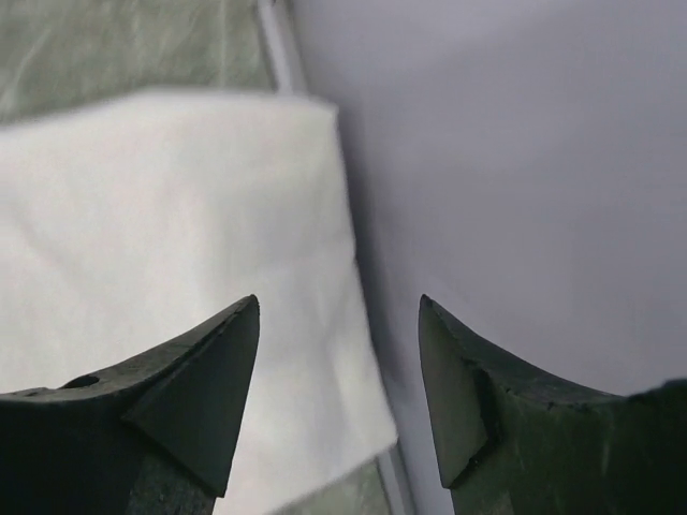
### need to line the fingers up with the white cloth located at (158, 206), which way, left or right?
Left!

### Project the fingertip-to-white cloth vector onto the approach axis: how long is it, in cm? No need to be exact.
About 7cm, forward only.

